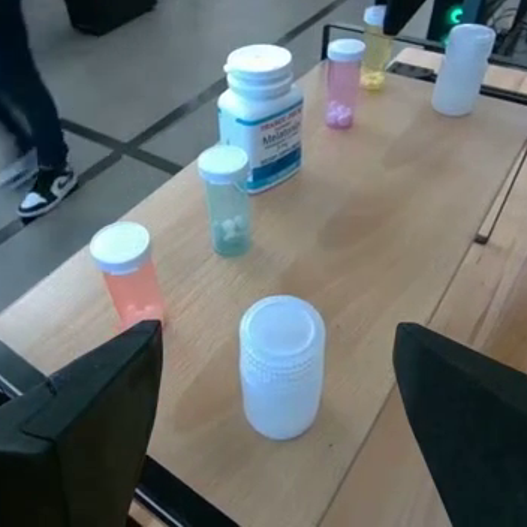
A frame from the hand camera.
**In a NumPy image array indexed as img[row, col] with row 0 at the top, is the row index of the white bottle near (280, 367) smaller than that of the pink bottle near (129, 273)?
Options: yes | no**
no

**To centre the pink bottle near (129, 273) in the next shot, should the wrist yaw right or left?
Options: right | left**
left

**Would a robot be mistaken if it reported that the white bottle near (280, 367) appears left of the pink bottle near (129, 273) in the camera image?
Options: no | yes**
yes

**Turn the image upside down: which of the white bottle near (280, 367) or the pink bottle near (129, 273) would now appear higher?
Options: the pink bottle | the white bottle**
the white bottle

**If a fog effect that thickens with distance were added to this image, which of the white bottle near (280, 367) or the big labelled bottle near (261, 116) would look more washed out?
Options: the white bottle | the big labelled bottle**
the big labelled bottle

